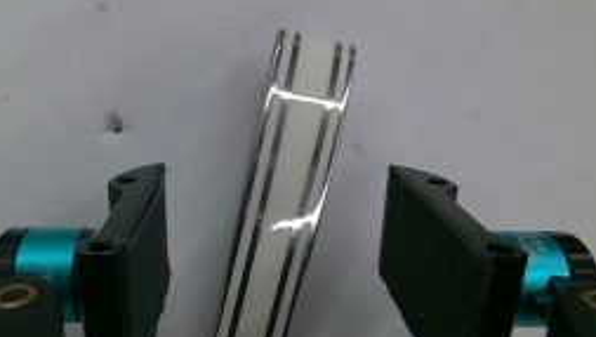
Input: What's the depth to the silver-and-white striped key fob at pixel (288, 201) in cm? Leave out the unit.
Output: 10.8
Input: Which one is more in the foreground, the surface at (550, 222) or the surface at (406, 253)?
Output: surface at (406, 253)
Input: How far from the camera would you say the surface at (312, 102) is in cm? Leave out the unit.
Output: 11.2
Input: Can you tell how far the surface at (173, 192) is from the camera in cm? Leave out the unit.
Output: 11.7
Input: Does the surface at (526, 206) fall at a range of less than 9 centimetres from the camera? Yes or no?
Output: no
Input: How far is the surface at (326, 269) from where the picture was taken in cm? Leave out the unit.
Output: 11.8
